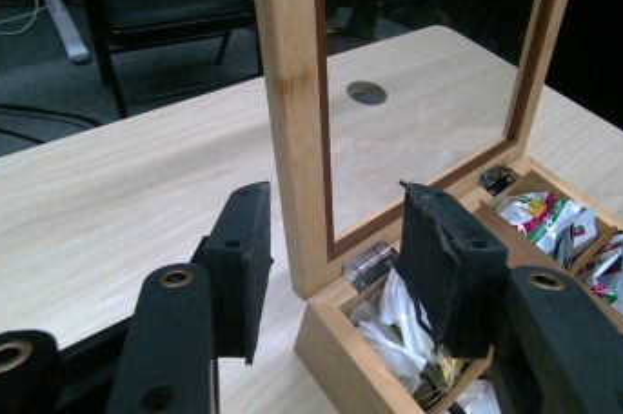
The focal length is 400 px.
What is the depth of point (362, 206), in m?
0.22
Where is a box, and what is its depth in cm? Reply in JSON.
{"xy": [418, 71], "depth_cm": 20.7}
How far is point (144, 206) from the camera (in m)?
0.33
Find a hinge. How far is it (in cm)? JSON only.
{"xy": [371, 264], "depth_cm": 23.5}
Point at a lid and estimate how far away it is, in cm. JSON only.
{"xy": [407, 109], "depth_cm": 21.6}
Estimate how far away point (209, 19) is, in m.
1.01
